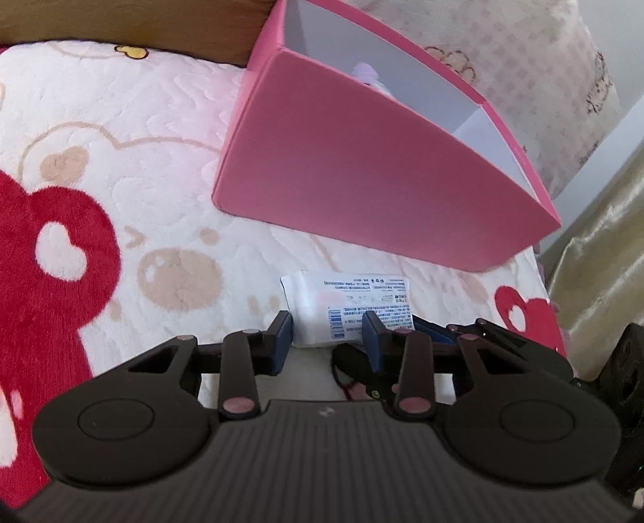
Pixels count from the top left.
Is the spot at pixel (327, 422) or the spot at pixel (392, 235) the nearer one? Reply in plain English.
Of the spot at pixel (327, 422) and the spot at pixel (392, 235), nearest the camera position is the spot at pixel (327, 422).
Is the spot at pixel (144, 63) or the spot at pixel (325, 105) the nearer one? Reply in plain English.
Of the spot at pixel (144, 63) and the spot at pixel (325, 105), nearest the camera position is the spot at pixel (325, 105).
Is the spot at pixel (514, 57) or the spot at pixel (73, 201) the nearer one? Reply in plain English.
Of the spot at pixel (514, 57) and the spot at pixel (73, 201), nearest the camera position is the spot at pixel (73, 201).
